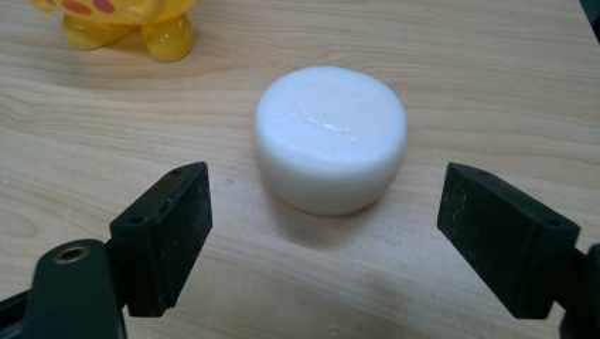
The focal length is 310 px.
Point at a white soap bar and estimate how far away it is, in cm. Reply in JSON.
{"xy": [330, 123], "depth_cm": 12.1}
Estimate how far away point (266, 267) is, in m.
0.126
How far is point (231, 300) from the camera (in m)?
0.119
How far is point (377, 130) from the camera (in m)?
0.119
